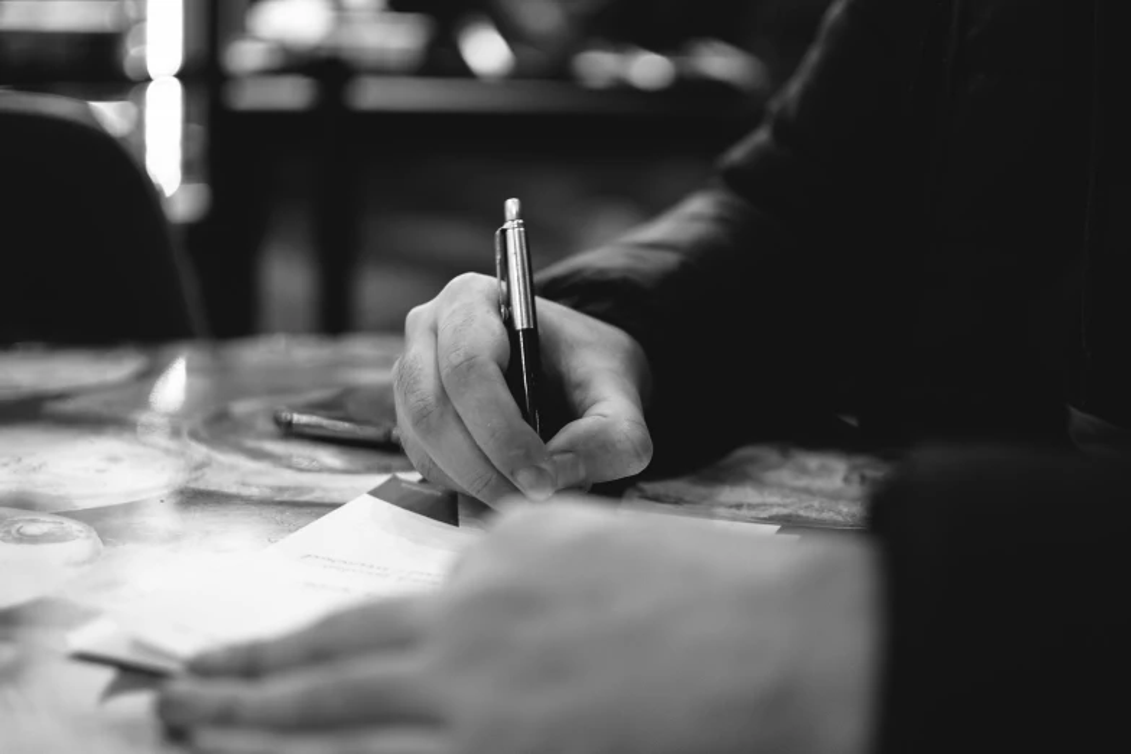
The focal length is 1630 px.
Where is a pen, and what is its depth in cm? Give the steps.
Pixel: (519, 309)
Edges: (507, 200), (539, 434)
Span in the image = √((539 − 507)² + (434 − 200)²) = 236 px
Physical span ≈ 9.7 cm
Depth = focal length × physical span / span in the image = 1630 × 9.7 / 236 = 67.0 cm
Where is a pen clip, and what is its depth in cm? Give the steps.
Pixel: (501, 275)
Edges: (499, 228), (504, 324)
Span in the image = √((504 − 499)² + (324 − 228)²) = 96 px
Physical span ≈ 4.0 cm
Depth = focal length × physical span / span in the image = 1630 × 4.0 / 96 = 67.9 cm
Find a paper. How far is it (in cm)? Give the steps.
Pixel: (291, 581)
Edges: (71, 644), (776, 529)
Span in the image = √((776 − 71)² + (644 − 529)²) = 714 px
Physical span ≈ 24.8 cm
Depth = focal length × physical span / span in the image = 1630 × 24.8 / 714 = 56.6 cm
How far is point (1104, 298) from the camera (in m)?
0.676
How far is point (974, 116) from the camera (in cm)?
78.2
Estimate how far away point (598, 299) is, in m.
0.757
